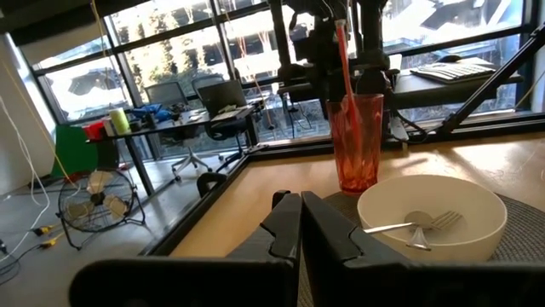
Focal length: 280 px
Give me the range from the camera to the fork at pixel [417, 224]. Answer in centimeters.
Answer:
37.2 cm
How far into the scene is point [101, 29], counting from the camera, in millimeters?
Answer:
3543 mm
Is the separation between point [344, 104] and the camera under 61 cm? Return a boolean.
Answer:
true
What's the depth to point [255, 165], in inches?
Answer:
31.7 in
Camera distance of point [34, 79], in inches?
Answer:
164.8 in
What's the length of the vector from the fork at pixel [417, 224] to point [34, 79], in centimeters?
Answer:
558.9 cm
